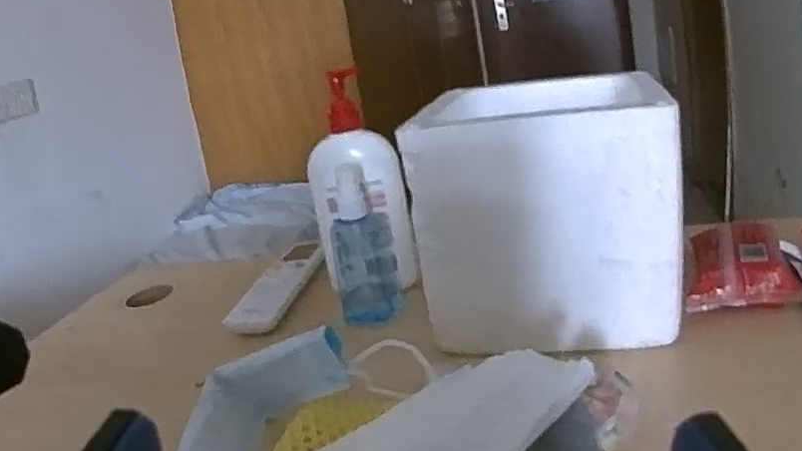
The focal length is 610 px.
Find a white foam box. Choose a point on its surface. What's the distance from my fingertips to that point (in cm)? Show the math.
Where the fingertips would meet: at (419, 407), depth ≈ 12.9 cm
White foam box: at (549, 193), depth ≈ 36.3 cm
Forward = object depth - fingertip depth = 36.3 - 12.9 = 23.4 cm
Right of the fingertips ≈ 8.0 cm
Down from the fingertips ≈ -6.4 cm
Distance = √(forward² + right² + down²) = √(23.4² + 8.0² + (-6.4)²) = 25.5 cm
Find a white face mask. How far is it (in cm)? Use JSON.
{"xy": [271, 381], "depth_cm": 36.3}
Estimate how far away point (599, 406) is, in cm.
30.2
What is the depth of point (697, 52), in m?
2.648
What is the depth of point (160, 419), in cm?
40.0
